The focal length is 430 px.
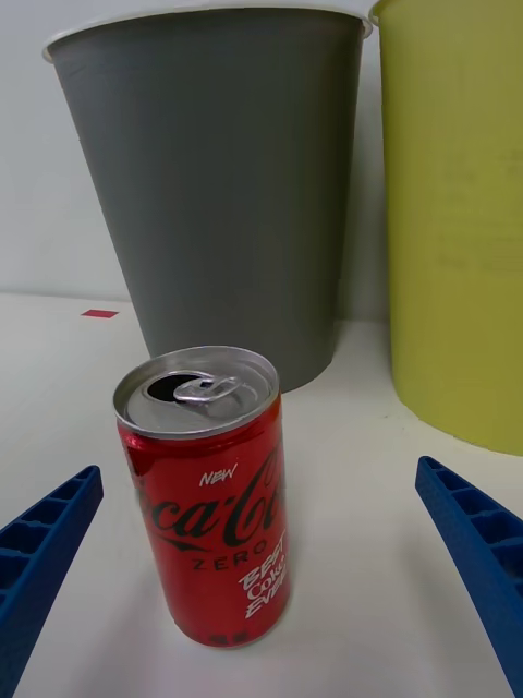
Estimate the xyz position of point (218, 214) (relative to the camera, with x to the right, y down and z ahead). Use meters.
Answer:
(-0.022, -0.079, 0.245)

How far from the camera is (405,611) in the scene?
6.61 inches

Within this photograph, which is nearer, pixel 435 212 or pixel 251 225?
pixel 435 212

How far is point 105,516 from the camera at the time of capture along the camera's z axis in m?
0.224

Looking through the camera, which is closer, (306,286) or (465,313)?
(465,313)

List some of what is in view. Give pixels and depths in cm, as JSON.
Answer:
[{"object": "can", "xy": [206, 497], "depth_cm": 12.2}]

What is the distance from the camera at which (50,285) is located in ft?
1.899

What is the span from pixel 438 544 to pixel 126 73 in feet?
0.886

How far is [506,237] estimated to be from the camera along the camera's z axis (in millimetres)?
190

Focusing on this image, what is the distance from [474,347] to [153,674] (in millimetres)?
207

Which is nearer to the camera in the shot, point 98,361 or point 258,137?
point 258,137

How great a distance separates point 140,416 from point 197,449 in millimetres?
22

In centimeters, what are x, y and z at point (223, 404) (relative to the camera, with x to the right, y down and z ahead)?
(-1.0, 1.5, 12.6)

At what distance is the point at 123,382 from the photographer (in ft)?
0.465

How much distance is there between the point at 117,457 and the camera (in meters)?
0.267

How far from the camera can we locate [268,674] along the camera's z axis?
0.496ft

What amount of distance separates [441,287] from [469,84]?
0.092 m

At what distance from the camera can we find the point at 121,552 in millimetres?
203
